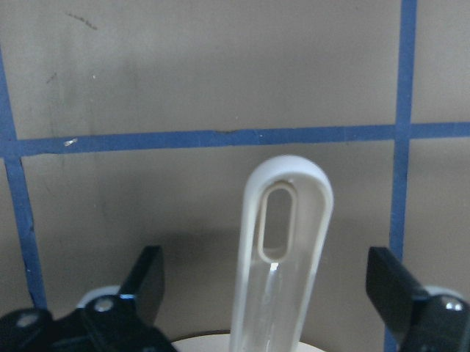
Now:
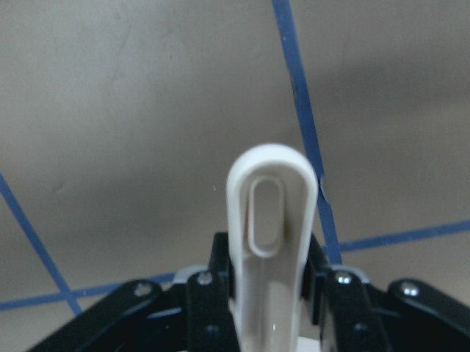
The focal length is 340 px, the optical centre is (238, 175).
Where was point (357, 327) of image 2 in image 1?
on the gripper
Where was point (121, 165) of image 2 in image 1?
out of view
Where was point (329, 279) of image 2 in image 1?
on the gripper
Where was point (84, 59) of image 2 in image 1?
out of view
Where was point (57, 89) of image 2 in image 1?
out of view
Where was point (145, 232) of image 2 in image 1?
out of view
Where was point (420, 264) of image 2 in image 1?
out of view
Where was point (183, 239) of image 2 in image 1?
out of view
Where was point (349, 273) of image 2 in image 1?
on the gripper
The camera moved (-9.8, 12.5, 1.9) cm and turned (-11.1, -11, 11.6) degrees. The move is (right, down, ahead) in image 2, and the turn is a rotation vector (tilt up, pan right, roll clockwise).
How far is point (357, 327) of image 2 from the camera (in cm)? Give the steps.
Match in image 1: it moves with the camera, so can't triangulate
Depth by eye ≈ 8.6 cm
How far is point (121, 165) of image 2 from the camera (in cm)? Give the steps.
Match in image 1: out of view, so can't triangulate
Depth by eye ≈ 26.8 cm
